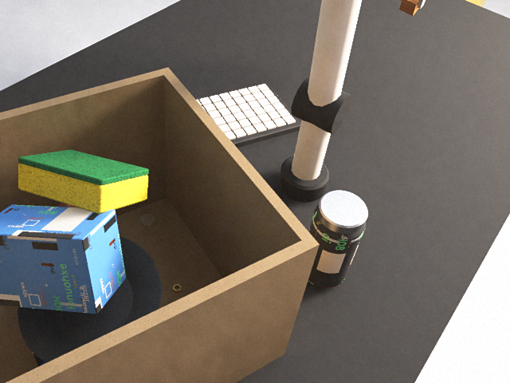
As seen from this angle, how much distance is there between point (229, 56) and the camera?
1.06m

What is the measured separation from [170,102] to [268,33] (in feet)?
1.81

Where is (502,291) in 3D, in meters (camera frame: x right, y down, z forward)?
(0.863, 0.349, 1.888)

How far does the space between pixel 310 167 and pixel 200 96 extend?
0.953 ft

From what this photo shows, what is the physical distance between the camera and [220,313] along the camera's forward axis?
1.554 ft

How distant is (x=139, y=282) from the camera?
1.872ft

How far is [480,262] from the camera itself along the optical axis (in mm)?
781

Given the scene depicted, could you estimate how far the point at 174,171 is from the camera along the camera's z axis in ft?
2.39

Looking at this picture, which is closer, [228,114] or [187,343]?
[187,343]

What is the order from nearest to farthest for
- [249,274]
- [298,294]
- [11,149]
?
[249,274]
[298,294]
[11,149]

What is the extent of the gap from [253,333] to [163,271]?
0.667 feet

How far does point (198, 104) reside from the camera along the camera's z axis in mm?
609

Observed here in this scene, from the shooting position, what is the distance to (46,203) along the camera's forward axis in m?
0.67

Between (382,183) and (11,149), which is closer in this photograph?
(11,149)

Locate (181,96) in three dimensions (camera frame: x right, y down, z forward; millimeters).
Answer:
(-84, -108, 616)

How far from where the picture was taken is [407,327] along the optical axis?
69.6 cm

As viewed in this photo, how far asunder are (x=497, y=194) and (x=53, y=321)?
2.280 ft
